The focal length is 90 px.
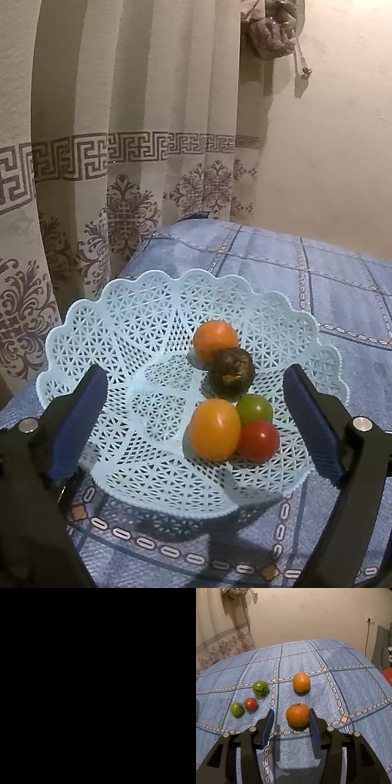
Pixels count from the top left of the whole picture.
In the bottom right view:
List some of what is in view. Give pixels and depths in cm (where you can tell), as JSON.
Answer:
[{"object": "black cable", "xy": [367, 637]}, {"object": "small green tomato", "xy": [236, 709], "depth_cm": 15.0}, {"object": "blue checked tablecloth", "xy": [359, 685], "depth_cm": 16.8}]

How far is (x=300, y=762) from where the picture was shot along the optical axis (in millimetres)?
95

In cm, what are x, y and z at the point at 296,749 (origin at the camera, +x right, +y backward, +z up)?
(0.5, -11.1, -9.1)

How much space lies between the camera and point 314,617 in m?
0.778

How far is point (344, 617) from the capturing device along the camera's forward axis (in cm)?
72.1

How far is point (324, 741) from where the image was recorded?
0.063 meters

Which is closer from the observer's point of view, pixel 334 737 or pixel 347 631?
pixel 334 737

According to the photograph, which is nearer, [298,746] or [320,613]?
[298,746]

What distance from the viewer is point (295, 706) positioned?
127mm

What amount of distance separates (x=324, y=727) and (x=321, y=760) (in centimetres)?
6.4

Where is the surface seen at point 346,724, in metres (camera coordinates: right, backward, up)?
(0.083, -0.121, -0.060)

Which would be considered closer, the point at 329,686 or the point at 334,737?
the point at 334,737

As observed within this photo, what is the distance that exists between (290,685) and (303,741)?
0.121 m

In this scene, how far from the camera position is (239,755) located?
0.102m

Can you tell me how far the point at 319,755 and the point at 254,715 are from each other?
133 millimetres

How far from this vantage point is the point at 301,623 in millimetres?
833

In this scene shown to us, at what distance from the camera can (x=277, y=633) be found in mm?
905

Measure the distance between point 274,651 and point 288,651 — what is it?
6.7 centimetres
